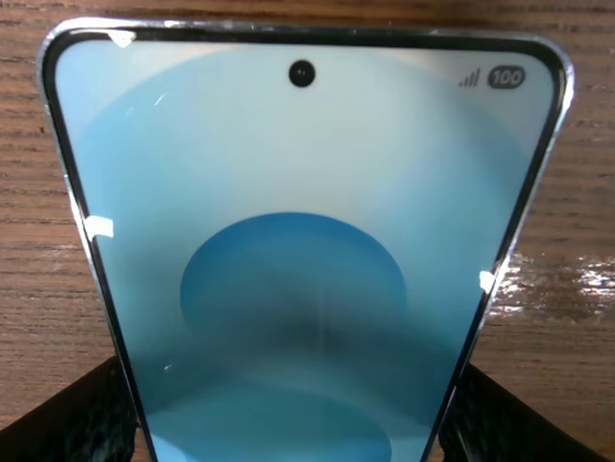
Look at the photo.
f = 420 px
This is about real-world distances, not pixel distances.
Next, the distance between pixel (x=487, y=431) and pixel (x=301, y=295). approximately 1.6 inches
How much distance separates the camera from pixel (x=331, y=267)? approximately 2.7 inches
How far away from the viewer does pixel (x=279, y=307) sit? approximately 2.9 inches
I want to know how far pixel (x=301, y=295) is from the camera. approximately 2.8 inches
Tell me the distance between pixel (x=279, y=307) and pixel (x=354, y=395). approximately 1.1 inches
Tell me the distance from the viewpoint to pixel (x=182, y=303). approximately 2.8 inches
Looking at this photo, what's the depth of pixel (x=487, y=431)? approximately 2.9 inches
